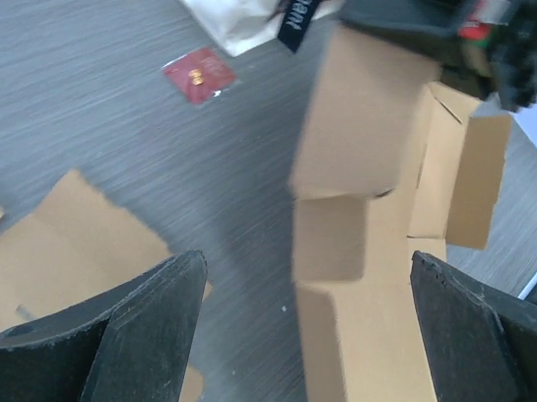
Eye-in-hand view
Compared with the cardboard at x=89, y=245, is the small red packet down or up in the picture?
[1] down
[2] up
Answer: 2
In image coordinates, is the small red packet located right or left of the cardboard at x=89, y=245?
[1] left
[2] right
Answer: 2
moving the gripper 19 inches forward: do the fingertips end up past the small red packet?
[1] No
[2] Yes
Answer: 2
